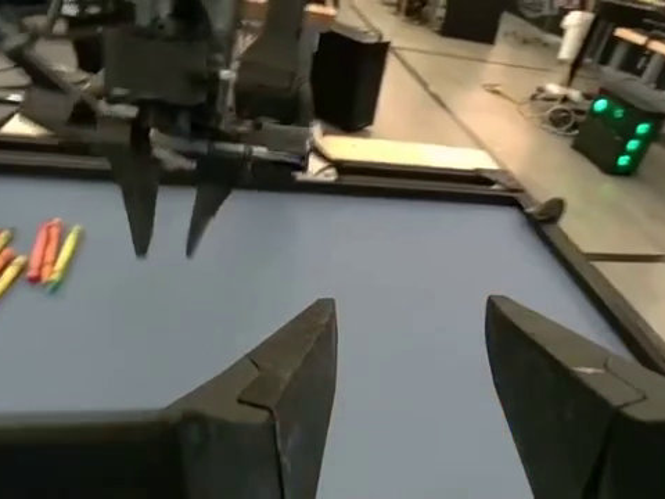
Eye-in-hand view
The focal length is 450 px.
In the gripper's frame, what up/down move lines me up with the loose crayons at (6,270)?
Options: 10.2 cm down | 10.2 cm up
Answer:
10.2 cm down
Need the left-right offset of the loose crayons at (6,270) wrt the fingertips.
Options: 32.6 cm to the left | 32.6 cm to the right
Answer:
32.6 cm to the left
